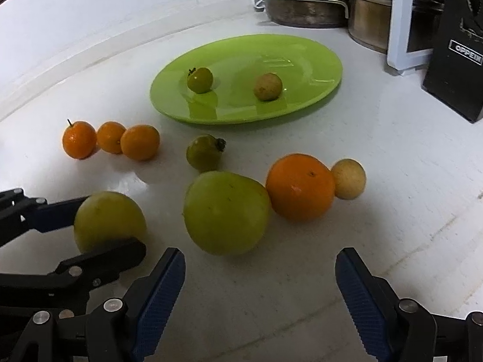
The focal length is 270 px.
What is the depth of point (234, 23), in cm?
48.2
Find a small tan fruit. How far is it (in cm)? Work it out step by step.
Pixel: (349, 175)
Edge pixels: (346, 158), (352, 199)
Span in the image = √((352 − 346)² + (199 − 158)²) = 41 px
Real span ≈ 2.6 cm
Distance from the camera = focal length × real span ÷ span in the image = 270 × 2.6 ÷ 41 = 17.1 cm
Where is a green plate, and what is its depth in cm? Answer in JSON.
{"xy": [308, 69], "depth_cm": 28.8}
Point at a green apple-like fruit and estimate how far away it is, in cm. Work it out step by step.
Pixel: (225, 207)
Edge pixels: (184, 204), (266, 224)
Span in the image = √((266 − 184)² + (224 − 204)²) = 84 px
Real span ≈ 4.4 cm
Distance from the camera = focal length × real span ÷ span in the image = 270 × 4.4 ÷ 84 = 14.1 cm
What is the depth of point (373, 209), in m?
0.169
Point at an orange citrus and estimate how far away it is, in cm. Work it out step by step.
Pixel: (299, 183)
Edge pixels: (290, 155), (312, 219)
Span in the image = √((312 − 290)² + (219 − 155)²) = 68 px
Real span ≈ 4.0 cm
Distance from the camera = focal length × real span ÷ span in the image = 270 × 4.0 ÷ 68 = 15.9 cm
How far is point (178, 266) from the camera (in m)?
0.108
